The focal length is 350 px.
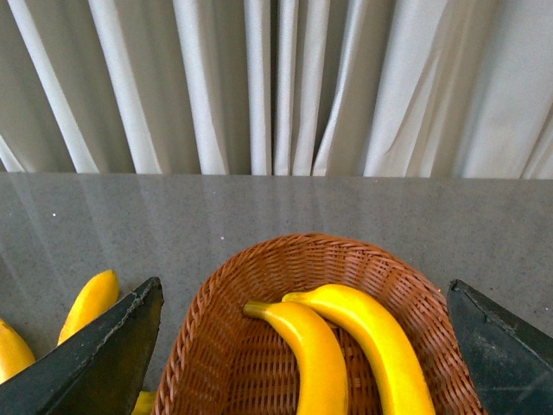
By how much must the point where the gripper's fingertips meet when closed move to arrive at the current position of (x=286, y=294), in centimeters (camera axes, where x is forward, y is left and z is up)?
(25.4, -0.2, -6.3)

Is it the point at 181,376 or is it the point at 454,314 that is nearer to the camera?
the point at 454,314

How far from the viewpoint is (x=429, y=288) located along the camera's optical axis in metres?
0.33

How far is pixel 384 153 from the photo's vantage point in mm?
617

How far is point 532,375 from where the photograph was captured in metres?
0.07

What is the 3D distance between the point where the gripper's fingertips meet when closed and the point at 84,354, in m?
0.06

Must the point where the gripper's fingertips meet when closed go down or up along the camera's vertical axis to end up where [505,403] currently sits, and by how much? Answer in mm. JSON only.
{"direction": "down", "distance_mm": 21}

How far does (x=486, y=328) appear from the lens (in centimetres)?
8.2

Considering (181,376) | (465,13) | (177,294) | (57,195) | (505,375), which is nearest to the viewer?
(505,375)

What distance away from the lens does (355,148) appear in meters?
0.65

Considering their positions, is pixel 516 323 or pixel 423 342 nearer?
pixel 516 323

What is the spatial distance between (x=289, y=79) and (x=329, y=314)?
1.239 ft

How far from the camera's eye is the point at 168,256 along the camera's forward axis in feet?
1.55

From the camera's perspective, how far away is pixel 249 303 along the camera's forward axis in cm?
34.9

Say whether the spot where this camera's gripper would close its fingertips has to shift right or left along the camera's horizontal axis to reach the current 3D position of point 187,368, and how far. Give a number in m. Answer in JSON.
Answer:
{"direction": "left", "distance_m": 0.078}

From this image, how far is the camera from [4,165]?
69.3 cm

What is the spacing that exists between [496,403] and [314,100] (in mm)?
542

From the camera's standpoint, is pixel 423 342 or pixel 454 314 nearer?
pixel 454 314

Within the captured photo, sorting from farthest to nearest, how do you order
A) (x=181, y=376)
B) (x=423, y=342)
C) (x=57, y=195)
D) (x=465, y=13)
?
(x=57, y=195) > (x=465, y=13) > (x=423, y=342) > (x=181, y=376)

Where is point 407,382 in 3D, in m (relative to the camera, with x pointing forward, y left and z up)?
(0.262, -0.100, -0.131)

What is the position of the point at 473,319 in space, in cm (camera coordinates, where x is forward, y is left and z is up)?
(8.8, -5.1, -2.8)

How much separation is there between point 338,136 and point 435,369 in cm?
42.7

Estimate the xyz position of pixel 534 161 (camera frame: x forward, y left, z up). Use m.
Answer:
(0.625, -0.473, 0.092)

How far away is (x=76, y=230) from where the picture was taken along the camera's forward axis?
0.53 metres

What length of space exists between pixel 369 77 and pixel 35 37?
542 millimetres

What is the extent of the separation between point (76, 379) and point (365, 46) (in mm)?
583

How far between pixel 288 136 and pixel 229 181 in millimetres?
144
